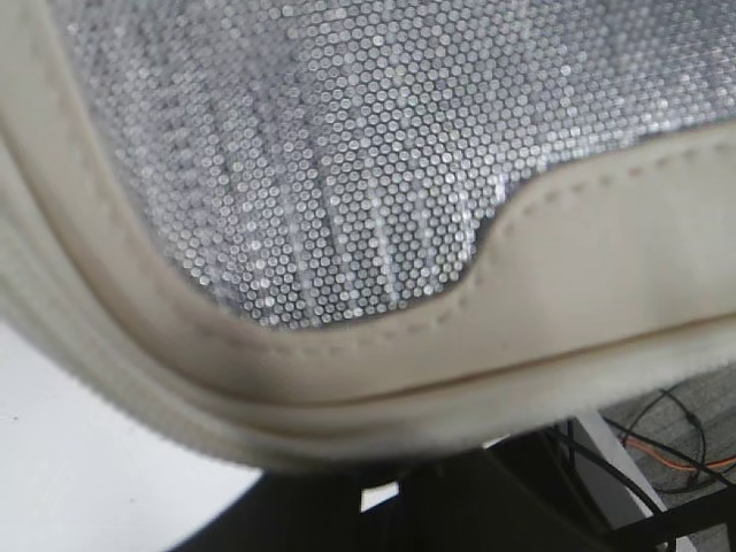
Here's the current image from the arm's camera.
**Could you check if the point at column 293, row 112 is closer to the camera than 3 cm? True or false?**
False.

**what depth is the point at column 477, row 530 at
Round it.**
The point at column 477, row 530 lies at roughly 6 cm from the camera.

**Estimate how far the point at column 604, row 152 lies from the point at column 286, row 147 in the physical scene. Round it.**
In the real scene, the point at column 286, row 147 and the point at column 604, row 152 are separated by 4 cm, point to point.

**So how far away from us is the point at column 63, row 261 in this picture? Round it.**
The camera sees the point at column 63, row 261 at a depth of 7 cm.

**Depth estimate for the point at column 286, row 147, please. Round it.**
The depth of the point at column 286, row 147 is 7 cm.

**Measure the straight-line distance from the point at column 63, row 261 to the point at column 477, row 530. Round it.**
Going straight from the point at column 63, row 261 to the point at column 477, row 530 covers 6 cm.

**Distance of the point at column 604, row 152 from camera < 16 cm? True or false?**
True.

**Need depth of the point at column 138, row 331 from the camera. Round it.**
The depth of the point at column 138, row 331 is 8 cm.

